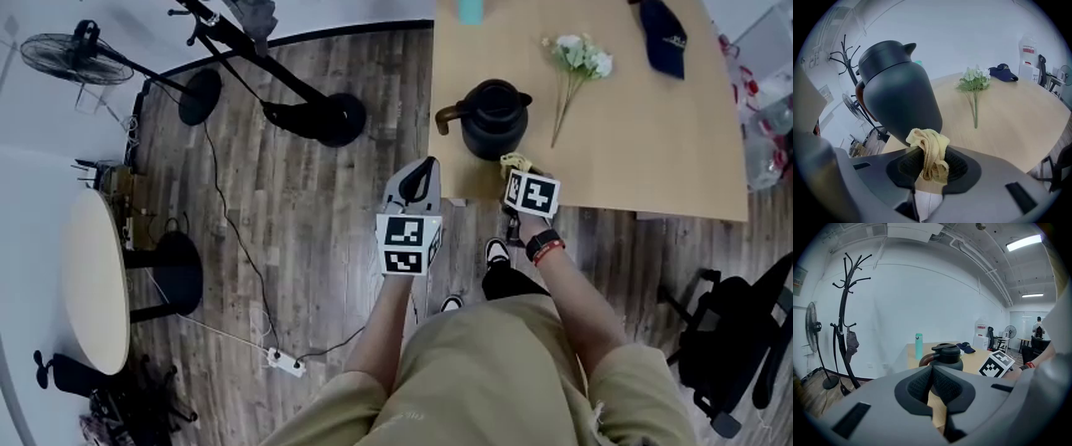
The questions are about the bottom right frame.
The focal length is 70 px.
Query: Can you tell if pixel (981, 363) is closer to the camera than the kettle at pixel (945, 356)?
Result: no
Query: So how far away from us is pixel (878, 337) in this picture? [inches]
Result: 34.3 inches
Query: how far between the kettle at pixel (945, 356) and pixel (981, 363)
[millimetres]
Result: 508 millimetres
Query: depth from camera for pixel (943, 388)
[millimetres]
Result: 74 millimetres
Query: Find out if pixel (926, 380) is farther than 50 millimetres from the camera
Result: yes
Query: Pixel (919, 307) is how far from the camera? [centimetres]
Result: 107.3 centimetres
